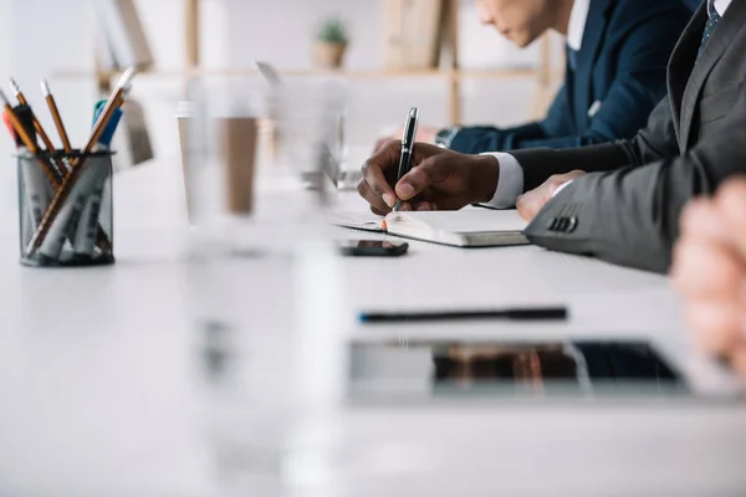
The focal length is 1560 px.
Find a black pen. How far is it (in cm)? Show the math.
Position in the image: (466, 314)
Endpoints: (359, 317), (566, 312)
Apparent size = √((566 - 359)² + (317 - 312)²) = 207 px
Actual size ≈ 14.8 cm
Depth = focal length × actual size / apparent size = 1560 × 14.8 / 207 = 111.5 cm
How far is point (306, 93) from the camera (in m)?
1.18
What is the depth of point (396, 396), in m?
0.95
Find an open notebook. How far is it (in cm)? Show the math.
Position in the image: (446, 226)
Endpoints: (332, 221), (521, 231)
Apparent size = √((521 - 332)² + (231 - 221)²) = 189 px
Actual size ≈ 18.9 cm
Depth = focal length × actual size / apparent size = 1560 × 18.9 / 189 = 156.0 cm
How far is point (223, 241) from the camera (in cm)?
121.4
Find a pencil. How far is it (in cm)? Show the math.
Position in the image: (78, 163)
Endpoints: (29, 252), (133, 68)
Apparent size = √((133 - 29)² + (252 - 68)²) = 211 px
Actual size ≈ 18.4 cm
Depth = focal length × actual size / apparent size = 1560 × 18.4 / 211 = 136.0 cm
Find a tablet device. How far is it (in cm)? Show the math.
Position in the image: (510, 372)
Endpoints: (351, 369), (684, 377)
Apparent size = √((684 - 351)² + (377 - 369)²) = 333 px
Actual size ≈ 21.2 cm
Depth = focal length × actual size / apparent size = 1560 × 21.2 / 333 = 99.3 cm
